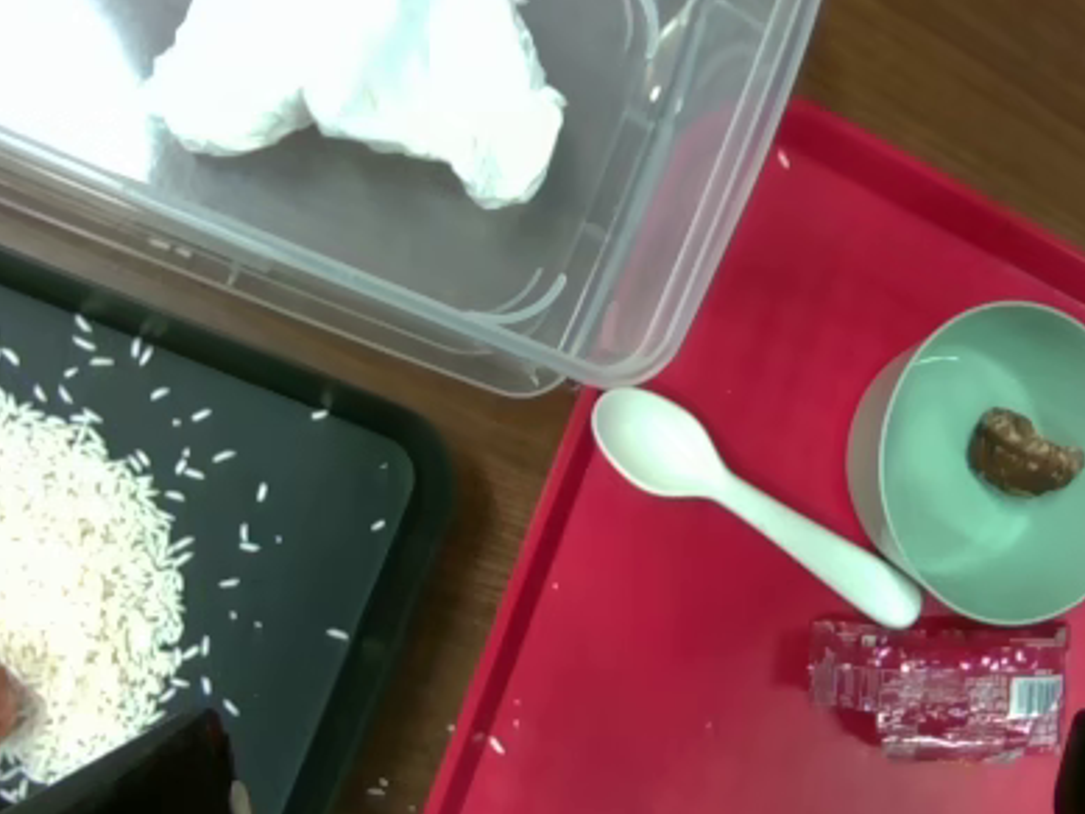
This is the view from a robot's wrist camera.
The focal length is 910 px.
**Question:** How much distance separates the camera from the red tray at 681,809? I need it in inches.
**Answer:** 13.5 in

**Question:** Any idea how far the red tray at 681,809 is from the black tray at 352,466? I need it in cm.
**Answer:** 17.7 cm

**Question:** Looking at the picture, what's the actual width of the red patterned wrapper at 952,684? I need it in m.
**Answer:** 0.054 m

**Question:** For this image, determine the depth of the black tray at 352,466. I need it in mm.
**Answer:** 308 mm

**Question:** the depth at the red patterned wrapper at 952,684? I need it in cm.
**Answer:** 36.0 cm

